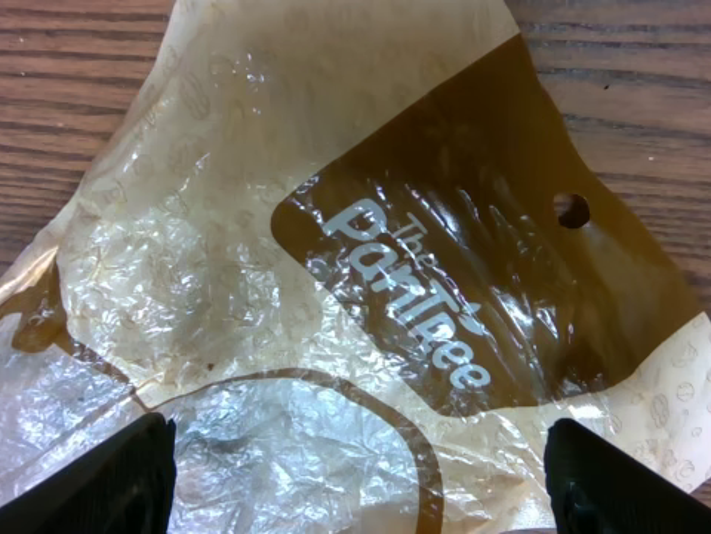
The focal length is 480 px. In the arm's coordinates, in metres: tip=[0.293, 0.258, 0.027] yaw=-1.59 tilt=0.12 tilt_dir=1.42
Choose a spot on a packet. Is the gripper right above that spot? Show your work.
Packet: pixel (311, 279)
Spot straight below the gripper: (381, 378)
Error right in the picture ≈ -0.016 m
Error up in the picture ≈ 0.024 m
Picture right, in the arm's axes = (cos(yaw), sin(yaw)) = (cos(-1.59), sin(-1.59)) = (-0.019, -1.000)
Picture up, in the arm's axes = (-sin(yaw), cos(yaw)) = (1.000, -0.019)
Move = error right * picture right + error up * picture up = -0.016 * (-0.019, -1.000) + 0.024 * (1.000, -0.019) = (0.024, 0.016) m
Goal = tip + move = (0.293, 0.258) + (0.024, 0.016) = (0.317, 0.274) m
Length of the move = sqrt(0.024^2 + 0.016^2) = 0.029 m
Lined up (within 0.02 m)? 0.029 >= 0.02, so no
